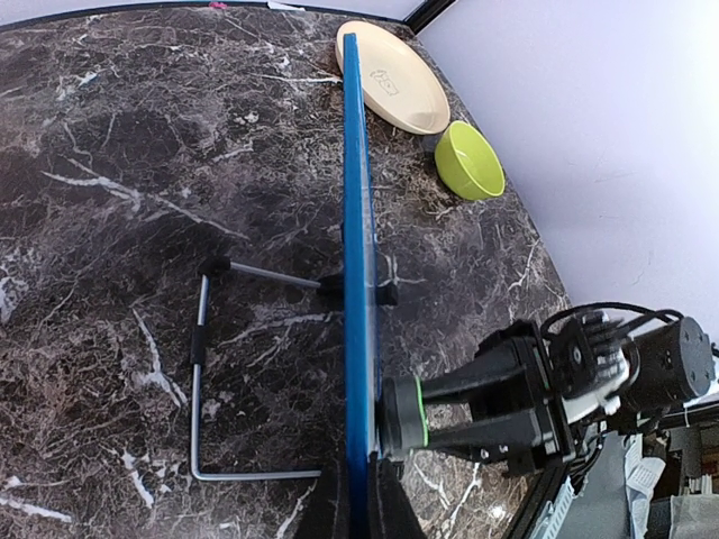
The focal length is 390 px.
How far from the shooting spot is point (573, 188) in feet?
2.064

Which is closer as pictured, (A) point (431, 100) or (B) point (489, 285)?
(B) point (489, 285)

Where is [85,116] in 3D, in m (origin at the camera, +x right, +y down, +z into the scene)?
(-0.207, -0.122, 0.237)

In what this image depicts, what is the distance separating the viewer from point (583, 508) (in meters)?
0.475

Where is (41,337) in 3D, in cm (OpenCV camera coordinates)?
(-19.0, 4.1, 18.2)

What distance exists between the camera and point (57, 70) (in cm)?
22.7

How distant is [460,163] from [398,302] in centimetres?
19.1

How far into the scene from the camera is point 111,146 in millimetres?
246

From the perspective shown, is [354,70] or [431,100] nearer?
[354,70]

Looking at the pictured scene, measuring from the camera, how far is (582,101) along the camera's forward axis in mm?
556

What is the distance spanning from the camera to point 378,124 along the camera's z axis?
1.474ft

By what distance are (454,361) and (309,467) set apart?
0.199 m

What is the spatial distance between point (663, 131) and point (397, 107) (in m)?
0.471

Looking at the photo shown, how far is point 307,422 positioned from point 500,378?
0.146 m

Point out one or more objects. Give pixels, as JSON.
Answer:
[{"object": "bent wire stand", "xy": [196, 410]}]

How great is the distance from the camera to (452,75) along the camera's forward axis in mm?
706

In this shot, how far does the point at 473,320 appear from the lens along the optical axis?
435 millimetres

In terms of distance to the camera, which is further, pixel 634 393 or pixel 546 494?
pixel 546 494
